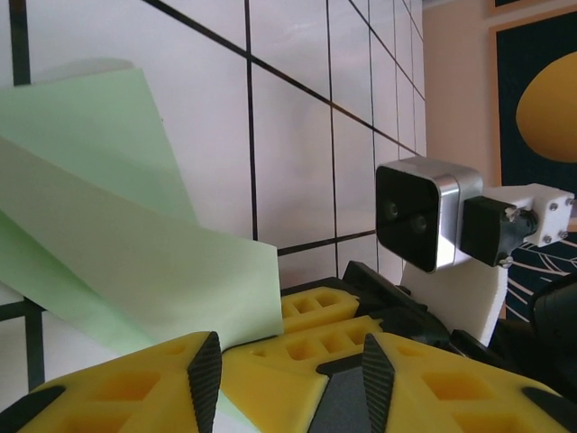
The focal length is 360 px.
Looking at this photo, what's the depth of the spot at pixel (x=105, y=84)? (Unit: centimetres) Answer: Seen from the camera, the spot at pixel (x=105, y=84) lies at a depth of 11.1 cm.
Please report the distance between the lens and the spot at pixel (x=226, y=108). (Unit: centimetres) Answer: The spot at pixel (x=226, y=108) appears at a camera distance of 16.1 cm.
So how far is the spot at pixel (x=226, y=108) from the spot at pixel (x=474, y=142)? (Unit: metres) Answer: The spot at pixel (x=474, y=142) lies at a distance from the spot at pixel (x=226, y=108) of about 0.591 m.
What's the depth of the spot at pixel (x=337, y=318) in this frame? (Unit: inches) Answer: The camera is separated from the spot at pixel (x=337, y=318) by 5.9 in.
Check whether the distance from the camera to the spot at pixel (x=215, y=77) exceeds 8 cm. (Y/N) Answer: Y
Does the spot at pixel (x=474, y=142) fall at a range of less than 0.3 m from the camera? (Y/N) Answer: N
